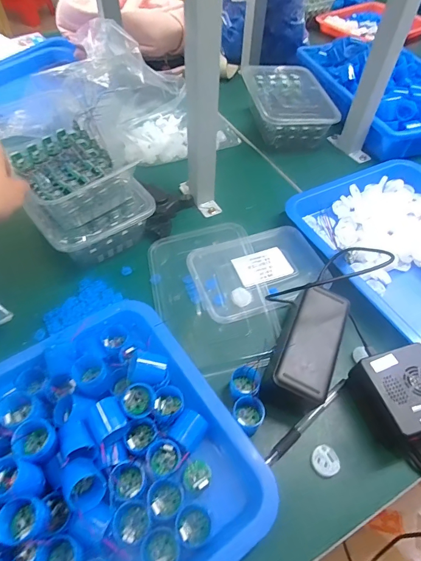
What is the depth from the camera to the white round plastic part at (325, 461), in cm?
33.9
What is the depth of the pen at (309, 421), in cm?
35.6
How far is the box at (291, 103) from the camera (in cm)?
66.5
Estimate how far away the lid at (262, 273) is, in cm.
46.8
